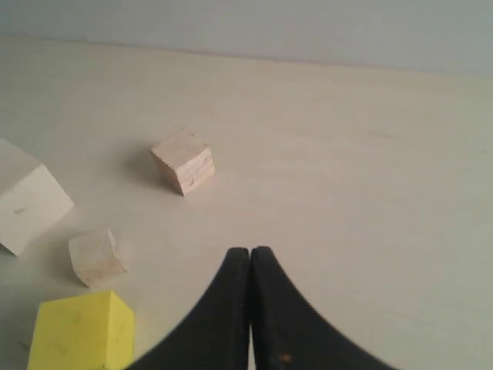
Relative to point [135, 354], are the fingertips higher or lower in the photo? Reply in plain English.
In the photo, the fingertips appear higher than point [135, 354].

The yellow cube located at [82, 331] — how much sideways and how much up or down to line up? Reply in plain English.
Approximately 127 mm to the left and 150 mm down.

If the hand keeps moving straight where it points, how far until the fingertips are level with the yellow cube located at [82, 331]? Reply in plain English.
138 mm forward.

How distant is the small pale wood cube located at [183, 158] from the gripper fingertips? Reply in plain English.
I'd put it at 314 mm.

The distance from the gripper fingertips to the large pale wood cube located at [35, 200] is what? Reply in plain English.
I'd put it at 351 mm.

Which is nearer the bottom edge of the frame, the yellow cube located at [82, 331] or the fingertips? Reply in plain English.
The yellow cube located at [82, 331] is nearer the bottom of the frame than the fingertips.

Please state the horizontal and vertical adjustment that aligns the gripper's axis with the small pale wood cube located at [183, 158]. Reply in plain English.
The in-plane displacement from the gripper axis to the small pale wood cube located at [183, 158] amounts to 67 mm to the left and 62 mm down.

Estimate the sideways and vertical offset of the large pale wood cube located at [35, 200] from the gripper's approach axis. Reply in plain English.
The sideways and vertical offset from the gripper's axis to the large pale wood cube located at [35, 200] is 215 mm to the left and 94 mm down.

